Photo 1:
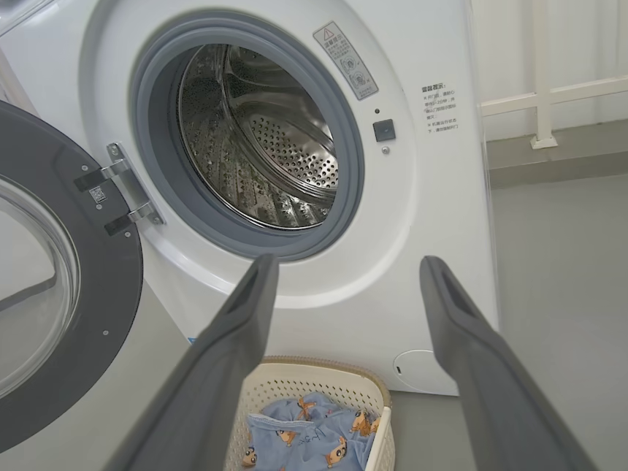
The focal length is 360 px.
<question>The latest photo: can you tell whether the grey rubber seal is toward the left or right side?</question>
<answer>Left</answer>
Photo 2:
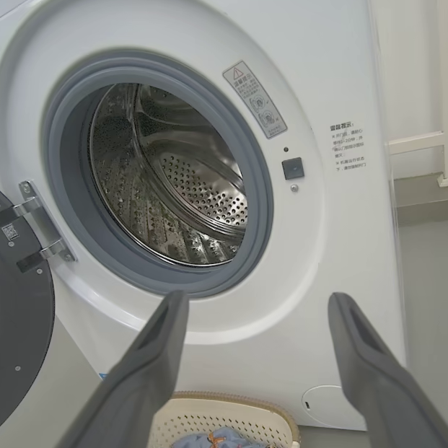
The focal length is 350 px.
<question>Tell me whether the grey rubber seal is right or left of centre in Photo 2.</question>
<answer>Left</answer>
